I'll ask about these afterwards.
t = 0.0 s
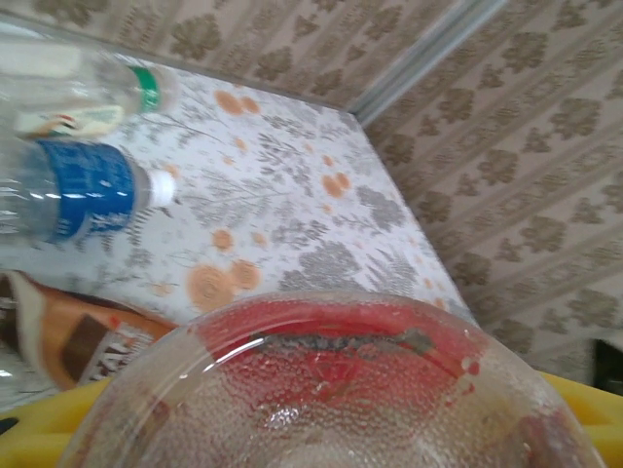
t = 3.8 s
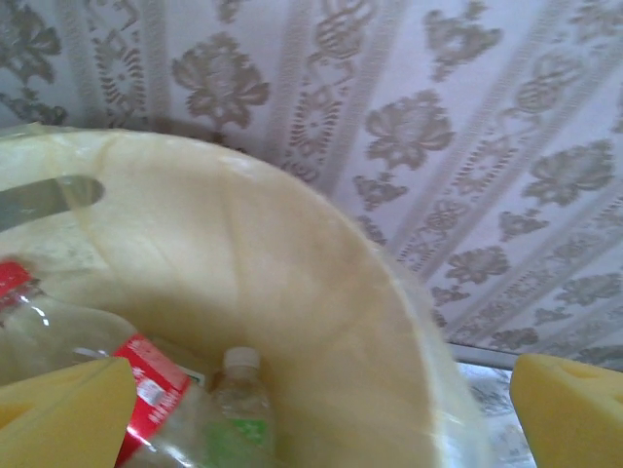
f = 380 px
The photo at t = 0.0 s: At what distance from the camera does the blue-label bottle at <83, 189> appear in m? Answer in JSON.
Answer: {"result_m": 0.222}
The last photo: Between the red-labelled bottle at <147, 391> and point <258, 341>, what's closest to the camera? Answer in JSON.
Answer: {"result": "red-labelled bottle at <147, 391>"}
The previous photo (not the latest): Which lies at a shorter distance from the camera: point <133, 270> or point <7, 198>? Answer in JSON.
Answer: {"result": "point <7, 198>"}
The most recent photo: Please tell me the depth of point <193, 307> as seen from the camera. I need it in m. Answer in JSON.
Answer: {"result_m": 0.331}
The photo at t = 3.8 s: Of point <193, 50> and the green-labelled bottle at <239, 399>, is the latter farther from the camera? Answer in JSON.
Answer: {"result": true}
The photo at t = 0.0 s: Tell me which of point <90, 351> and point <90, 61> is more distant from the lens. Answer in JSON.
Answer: {"result": "point <90, 61>"}
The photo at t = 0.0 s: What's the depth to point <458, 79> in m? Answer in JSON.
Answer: {"result_m": 0.702}
